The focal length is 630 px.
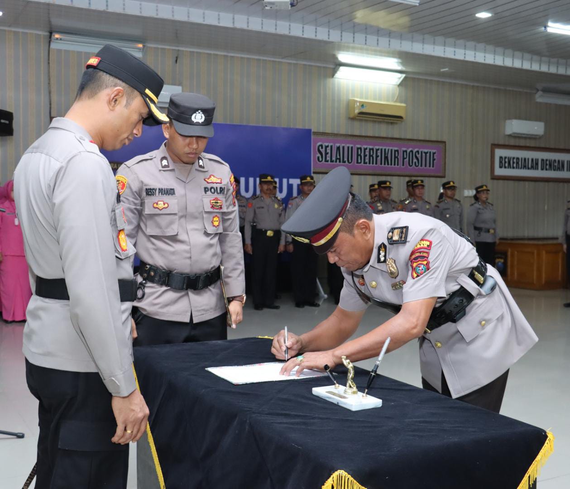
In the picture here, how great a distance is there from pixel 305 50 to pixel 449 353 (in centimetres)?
697

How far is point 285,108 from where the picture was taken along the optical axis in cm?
915

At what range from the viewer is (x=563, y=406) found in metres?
4.09

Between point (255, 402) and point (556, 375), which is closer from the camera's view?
point (255, 402)

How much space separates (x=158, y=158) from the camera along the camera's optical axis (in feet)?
9.02

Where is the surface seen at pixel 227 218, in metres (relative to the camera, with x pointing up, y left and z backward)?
(0.12, 0.26, -2.87)

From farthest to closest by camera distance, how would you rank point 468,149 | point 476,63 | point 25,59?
point 468,149
point 476,63
point 25,59

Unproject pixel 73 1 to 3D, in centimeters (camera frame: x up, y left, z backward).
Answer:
(235, 205, -610)

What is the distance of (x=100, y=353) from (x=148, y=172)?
1.37 m

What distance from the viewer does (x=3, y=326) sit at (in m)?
6.58

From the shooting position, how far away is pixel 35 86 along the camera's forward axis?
752cm

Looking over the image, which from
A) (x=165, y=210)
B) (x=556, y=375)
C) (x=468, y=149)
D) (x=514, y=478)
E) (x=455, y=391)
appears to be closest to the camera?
(x=514, y=478)

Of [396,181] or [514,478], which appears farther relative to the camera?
[396,181]

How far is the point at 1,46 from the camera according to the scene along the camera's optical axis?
288 inches

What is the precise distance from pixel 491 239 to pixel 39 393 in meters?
9.18

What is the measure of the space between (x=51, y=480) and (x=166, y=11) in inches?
234

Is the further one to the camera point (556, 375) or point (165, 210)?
point (556, 375)

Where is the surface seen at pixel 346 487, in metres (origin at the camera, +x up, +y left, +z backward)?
(-0.46, -0.12, -1.20)

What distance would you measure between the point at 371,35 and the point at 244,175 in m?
2.44

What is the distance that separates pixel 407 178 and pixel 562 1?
4.01 metres

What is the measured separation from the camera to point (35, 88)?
751cm

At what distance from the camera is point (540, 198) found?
11703 mm

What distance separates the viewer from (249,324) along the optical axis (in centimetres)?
671
